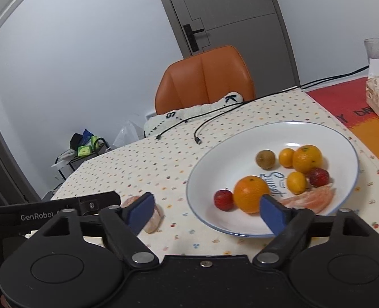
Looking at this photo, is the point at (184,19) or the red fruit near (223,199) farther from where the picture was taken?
The point at (184,19) is deeper.
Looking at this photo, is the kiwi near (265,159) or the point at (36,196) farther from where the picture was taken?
The point at (36,196) is deeper.
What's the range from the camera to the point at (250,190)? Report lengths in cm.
About 21.2 cm.
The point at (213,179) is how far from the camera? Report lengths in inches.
Approximately 11.3 in.
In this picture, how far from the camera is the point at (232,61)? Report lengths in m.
It's about 0.785 m away.
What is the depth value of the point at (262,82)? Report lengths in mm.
That's 1645 mm.
